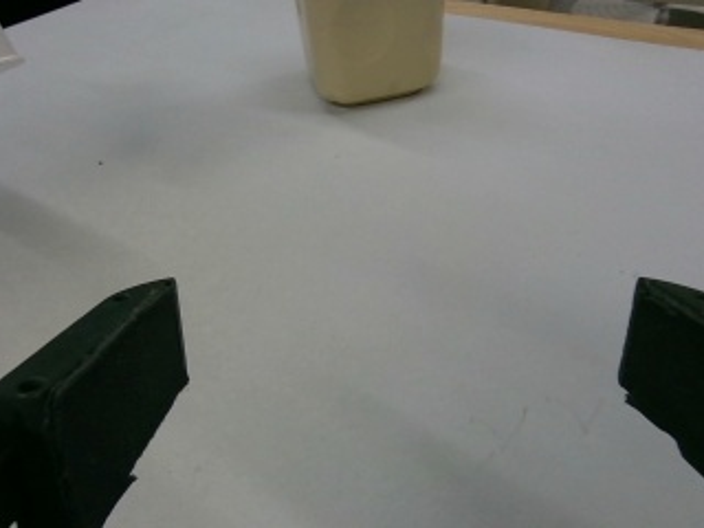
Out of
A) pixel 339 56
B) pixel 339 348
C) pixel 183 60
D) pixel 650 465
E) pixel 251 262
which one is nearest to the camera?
pixel 650 465

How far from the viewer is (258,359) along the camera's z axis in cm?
17.8

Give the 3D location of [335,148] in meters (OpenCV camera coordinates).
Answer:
(-0.009, -0.066, 0.274)

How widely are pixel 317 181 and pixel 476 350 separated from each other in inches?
5.01

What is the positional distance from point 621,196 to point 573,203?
0.023 metres

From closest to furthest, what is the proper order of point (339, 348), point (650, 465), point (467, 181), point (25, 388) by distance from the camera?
point (25, 388) < point (650, 465) < point (339, 348) < point (467, 181)

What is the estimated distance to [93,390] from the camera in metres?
0.066

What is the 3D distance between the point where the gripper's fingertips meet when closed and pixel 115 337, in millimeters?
61

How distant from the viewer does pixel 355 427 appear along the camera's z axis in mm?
156

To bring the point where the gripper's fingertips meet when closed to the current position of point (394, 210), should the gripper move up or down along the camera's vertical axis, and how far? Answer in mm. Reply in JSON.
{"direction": "up", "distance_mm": 35}

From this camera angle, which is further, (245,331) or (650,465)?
(245,331)

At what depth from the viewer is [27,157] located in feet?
0.993

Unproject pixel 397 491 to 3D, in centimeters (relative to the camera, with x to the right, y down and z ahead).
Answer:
(1.3, 6.7, 14.0)

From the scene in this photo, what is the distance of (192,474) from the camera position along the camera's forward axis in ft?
0.493

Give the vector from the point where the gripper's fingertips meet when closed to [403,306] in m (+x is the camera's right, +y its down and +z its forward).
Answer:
(0.010, 0.008, 0.077)

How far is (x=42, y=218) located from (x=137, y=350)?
0.223 meters

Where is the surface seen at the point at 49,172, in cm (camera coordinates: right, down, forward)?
(-18.1, -5.5, 28.7)

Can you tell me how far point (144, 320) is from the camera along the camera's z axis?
0.079 m

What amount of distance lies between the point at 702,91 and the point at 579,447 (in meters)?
0.248

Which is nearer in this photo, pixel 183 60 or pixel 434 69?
pixel 434 69

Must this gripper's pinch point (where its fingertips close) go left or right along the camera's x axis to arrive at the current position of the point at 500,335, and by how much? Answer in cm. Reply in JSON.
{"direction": "right", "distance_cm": 4.4}

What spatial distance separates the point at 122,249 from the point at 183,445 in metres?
0.113

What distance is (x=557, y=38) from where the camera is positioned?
34.9 centimetres

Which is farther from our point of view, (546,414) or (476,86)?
(476,86)

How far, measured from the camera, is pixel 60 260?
22.9 cm

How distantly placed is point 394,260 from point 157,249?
0.113 meters

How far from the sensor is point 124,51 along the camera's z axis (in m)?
0.419
